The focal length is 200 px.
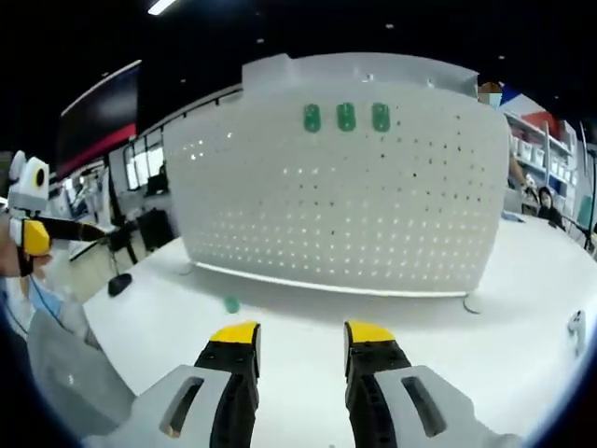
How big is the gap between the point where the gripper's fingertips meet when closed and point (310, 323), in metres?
0.205

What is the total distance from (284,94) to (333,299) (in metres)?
0.370

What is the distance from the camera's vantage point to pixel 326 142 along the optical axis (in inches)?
10.89

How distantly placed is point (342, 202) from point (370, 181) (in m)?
0.056

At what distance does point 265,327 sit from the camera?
0.301m

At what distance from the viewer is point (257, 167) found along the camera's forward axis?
0.324m

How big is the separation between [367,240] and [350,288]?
111mm

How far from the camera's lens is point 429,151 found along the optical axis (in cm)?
23.4

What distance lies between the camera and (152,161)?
3.784m

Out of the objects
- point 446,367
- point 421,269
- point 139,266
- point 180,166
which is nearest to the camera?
point 446,367

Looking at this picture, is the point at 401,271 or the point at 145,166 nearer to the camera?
the point at 401,271

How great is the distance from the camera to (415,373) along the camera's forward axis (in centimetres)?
4.7

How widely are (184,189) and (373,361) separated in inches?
18.72

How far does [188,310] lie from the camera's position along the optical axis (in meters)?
0.330

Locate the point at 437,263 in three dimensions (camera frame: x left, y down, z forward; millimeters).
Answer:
(-248, 60, 296)

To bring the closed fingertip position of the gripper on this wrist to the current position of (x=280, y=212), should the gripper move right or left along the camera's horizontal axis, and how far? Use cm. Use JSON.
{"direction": "left", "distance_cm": 5.0}

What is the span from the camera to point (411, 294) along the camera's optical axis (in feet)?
1.098

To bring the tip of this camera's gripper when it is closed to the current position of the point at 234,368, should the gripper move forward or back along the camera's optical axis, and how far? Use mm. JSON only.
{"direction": "back", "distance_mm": 69}

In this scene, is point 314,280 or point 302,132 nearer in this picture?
point 302,132

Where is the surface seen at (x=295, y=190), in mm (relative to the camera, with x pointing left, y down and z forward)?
(11, -66, 323)

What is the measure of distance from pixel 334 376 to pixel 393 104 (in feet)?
1.280

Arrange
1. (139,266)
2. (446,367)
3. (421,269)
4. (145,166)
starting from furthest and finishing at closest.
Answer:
1. (145,166)
2. (139,266)
3. (421,269)
4. (446,367)

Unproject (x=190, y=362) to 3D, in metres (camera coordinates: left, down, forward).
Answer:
(0.172, 0.203, 0.219)

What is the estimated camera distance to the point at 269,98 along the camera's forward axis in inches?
10.56

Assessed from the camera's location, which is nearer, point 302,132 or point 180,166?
point 302,132

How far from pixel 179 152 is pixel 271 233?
0.940 ft

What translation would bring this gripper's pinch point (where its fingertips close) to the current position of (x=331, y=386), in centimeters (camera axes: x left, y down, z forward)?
(-2.7, 14.5, 6.6)
